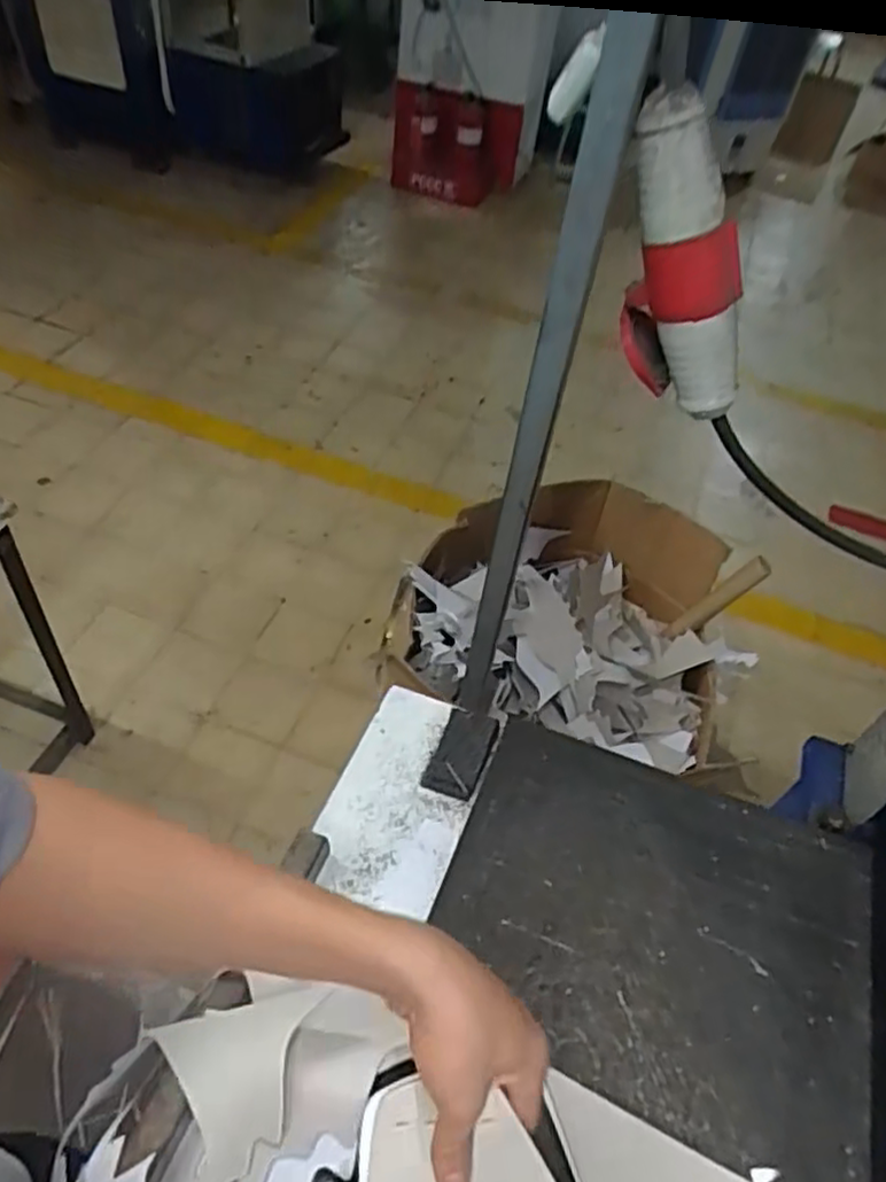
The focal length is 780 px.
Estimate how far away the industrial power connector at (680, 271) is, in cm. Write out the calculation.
Opposite edges: (698, 93), (678, 404)
Physical size: about 24.0 cm
Size in the image = sqrt((698 - 678)^2 + (404 - 93)^2) = 312 px
Distance = focal length * physical size / size in the image = 780 * 24.0 / 312 = 60.0 cm
